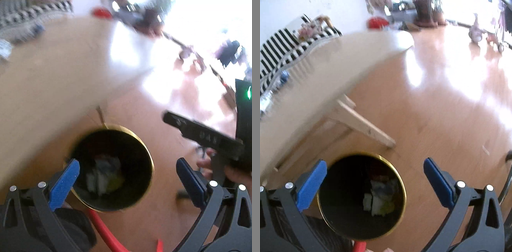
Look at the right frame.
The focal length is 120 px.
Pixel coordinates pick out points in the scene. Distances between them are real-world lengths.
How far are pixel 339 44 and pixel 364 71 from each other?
294mm

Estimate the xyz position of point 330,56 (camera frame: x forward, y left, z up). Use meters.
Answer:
(0.266, 0.151, 0.199)

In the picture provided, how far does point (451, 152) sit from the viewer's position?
522mm

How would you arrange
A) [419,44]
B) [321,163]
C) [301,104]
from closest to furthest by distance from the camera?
1. [321,163]
2. [301,104]
3. [419,44]

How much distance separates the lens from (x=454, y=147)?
531 mm

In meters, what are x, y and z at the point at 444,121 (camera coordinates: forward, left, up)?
(0.613, -0.326, 0.024)

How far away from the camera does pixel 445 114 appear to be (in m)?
0.634

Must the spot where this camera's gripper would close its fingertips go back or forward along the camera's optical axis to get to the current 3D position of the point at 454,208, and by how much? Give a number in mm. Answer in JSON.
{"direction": "back", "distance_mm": 81}

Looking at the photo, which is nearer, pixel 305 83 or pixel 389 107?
pixel 305 83

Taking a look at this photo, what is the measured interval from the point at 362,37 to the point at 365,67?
0.728 feet

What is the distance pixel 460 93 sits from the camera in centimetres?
68.7

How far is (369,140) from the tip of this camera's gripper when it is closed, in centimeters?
52.1

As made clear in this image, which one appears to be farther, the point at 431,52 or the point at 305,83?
the point at 431,52

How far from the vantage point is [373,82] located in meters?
0.889

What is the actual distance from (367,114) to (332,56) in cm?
49.7

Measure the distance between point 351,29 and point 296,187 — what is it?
225.0 centimetres

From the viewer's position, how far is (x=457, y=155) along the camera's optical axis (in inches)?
19.98

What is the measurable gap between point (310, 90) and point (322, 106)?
75 mm

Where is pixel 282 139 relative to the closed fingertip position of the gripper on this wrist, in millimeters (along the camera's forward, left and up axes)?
(6, 152, 16)

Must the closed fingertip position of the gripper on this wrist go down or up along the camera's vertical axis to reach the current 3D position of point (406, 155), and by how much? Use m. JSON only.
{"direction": "down", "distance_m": 0.104}

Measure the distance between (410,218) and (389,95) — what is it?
726 mm

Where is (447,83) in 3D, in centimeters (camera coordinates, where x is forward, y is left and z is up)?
(74.8, -45.5, 30.8)

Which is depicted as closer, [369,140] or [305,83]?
[305,83]

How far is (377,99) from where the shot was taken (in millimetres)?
785

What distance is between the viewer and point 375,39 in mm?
250

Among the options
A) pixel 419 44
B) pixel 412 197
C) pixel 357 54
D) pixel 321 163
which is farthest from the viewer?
pixel 419 44

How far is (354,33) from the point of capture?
14.79 inches
